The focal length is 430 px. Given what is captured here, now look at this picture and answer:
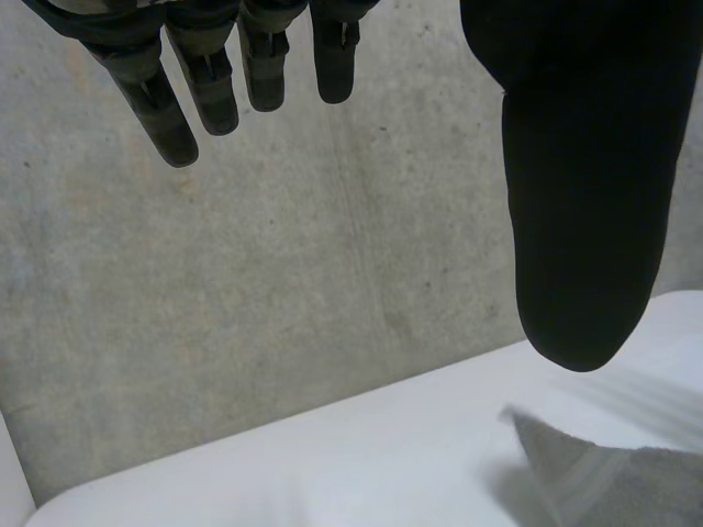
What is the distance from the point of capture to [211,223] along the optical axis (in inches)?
25.92

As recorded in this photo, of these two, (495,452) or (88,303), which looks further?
(88,303)

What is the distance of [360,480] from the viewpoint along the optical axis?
510mm

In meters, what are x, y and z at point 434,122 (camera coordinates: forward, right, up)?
(0.730, 0.139, 0.246)

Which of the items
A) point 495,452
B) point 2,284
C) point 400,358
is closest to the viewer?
point 495,452

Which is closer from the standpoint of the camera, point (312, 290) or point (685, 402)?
point (685, 402)

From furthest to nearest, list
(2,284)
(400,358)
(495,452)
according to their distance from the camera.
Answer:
1. (400,358)
2. (2,284)
3. (495,452)

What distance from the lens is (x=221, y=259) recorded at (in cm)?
66.7

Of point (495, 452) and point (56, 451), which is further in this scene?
point (56, 451)

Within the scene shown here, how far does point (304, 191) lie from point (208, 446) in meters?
0.430

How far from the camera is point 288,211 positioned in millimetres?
685

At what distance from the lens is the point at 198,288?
0.662 meters

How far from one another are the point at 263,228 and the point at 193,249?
109 mm

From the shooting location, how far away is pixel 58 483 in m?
0.639

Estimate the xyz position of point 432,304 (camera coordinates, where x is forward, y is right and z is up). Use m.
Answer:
(0.760, 0.140, -0.066)

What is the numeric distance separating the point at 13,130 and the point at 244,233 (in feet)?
1.105

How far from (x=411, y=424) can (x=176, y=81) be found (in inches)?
23.63

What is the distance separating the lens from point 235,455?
62.7 centimetres

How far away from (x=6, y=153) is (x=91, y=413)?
15.35 inches

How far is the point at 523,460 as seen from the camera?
0.491 m

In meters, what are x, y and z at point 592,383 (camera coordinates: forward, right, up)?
(0.617, 0.346, -0.168)

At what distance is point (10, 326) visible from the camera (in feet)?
1.990

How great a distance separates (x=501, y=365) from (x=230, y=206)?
517 millimetres
